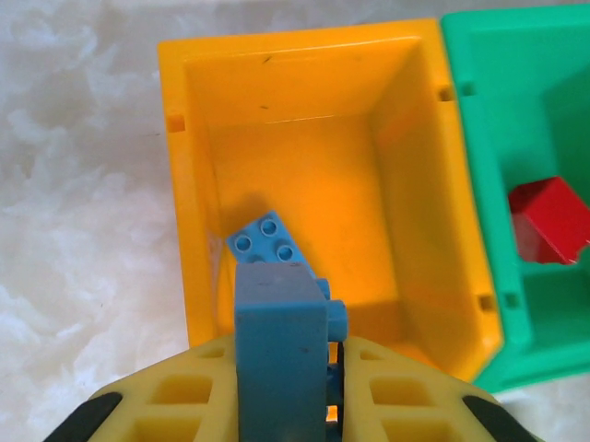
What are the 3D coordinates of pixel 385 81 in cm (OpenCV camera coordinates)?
(5.0, -7.4, 18.7)

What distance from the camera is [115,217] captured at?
0.696 ft

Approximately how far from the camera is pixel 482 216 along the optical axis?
0.490ft

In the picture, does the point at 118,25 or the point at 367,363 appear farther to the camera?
the point at 118,25

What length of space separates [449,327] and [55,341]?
0.211 metres

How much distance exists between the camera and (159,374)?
2.75 inches

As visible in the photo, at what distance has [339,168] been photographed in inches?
8.82

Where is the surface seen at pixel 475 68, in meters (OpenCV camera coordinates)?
(0.080, -0.067, 0.155)

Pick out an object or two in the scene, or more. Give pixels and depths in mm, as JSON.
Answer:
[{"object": "blue lego", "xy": [281, 350], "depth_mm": 71}]

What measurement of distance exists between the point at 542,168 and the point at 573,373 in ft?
0.413

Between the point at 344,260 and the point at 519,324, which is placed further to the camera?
the point at 344,260

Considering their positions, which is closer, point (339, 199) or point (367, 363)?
point (367, 363)

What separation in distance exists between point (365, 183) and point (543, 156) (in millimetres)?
123

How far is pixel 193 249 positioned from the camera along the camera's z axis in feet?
0.452

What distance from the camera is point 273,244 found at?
0.198m

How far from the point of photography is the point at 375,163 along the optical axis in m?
0.226

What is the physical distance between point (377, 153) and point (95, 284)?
18.6 cm

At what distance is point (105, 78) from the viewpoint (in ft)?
0.719
